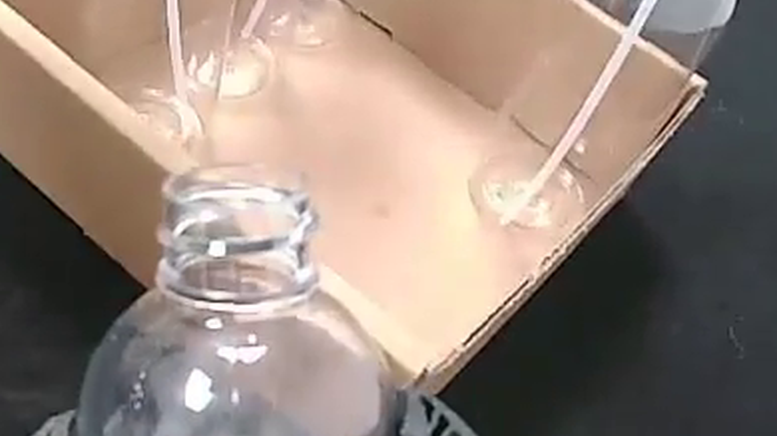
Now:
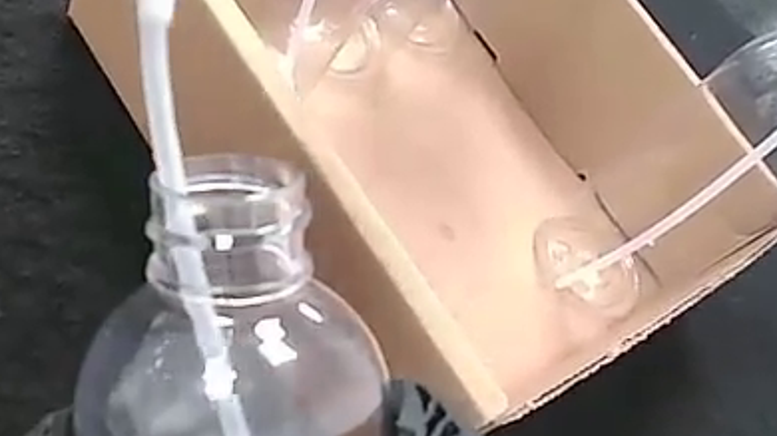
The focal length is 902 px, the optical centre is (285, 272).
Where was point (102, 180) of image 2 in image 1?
[42, 266]
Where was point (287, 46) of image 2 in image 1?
[177, 92]
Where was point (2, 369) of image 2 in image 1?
out of view
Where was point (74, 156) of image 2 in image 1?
[11, 253]
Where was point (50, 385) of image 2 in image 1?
out of view
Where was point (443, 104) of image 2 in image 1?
[349, 91]
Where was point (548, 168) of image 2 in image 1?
[468, 116]
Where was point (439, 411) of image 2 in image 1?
on the gripper
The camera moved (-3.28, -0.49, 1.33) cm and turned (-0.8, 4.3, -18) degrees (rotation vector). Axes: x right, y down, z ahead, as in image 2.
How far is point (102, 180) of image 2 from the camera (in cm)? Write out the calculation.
In image 1: (42, 266)
Lens distortion: small
With the camera's turn undone = (42, 266) rotated by (0.8, -4.3, 18) degrees = (-15, 166)
Shift in x = -15 - 102 = -117 px
Pixels from centre = -15 - 285 = -300 px
Depth = (focal length * move right - pixels from centre * move ahead) / shift = (902 * (-3.28) - (-300) * 1.33) / (-117) = (-2958.56 - (-399)) / (-117) = -2559.56 / (-117) = 21.9 cm
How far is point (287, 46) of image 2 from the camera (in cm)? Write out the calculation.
In image 1: (177, 92)
Lens distortion: small
With the camera's turn undone = (177, 92) rotated by (0.8, -4.3, 18) degrees = (172, 42)
Shift in x = 172 - 287 = -115 px
Pixels from centre = 172 - 285 = -113 px
Depth = (focal length * move right - pixels from centre * move ahead) / shift = (902 * (-3.28) - (-113) * 1.33) / (-115) = (-2958.56 - (-150.29)) / (-115) = -2808.27 / (-115) = 24.4 cm
